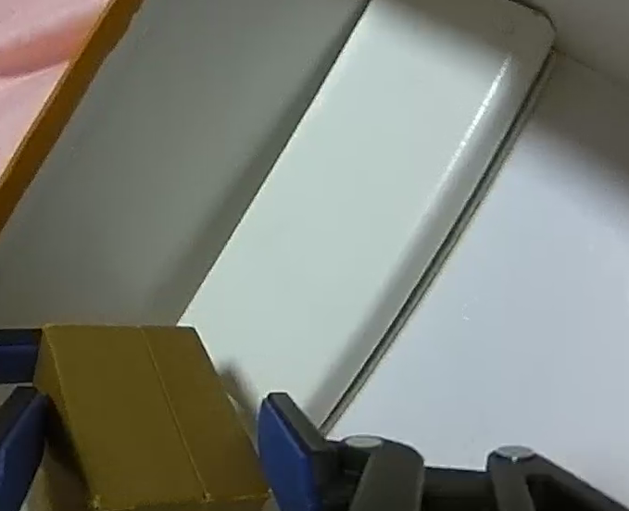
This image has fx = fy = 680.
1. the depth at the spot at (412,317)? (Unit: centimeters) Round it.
23 cm
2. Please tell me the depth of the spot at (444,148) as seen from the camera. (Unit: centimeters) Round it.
21 cm
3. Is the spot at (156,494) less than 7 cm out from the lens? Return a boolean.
false
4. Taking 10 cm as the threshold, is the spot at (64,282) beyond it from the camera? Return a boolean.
true
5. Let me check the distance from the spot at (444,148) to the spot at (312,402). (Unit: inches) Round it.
3 in
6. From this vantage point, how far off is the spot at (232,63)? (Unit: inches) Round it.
8 in
